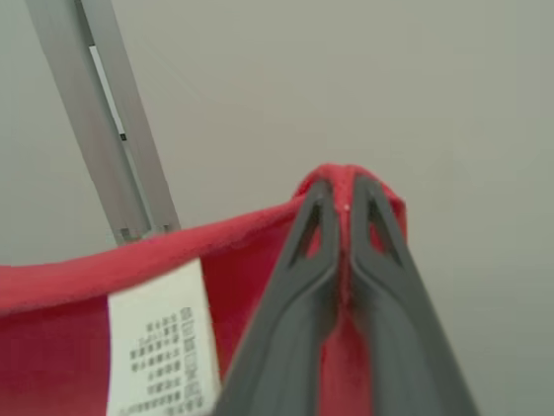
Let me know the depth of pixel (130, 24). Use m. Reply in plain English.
Roughly 0.468 m from the viewpoint.
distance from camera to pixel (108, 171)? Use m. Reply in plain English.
It's roughly 0.537 m from the lens.
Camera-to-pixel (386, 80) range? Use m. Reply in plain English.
The depth is 0.450 m.
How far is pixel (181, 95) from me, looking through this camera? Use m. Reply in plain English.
0.488 m from the camera.
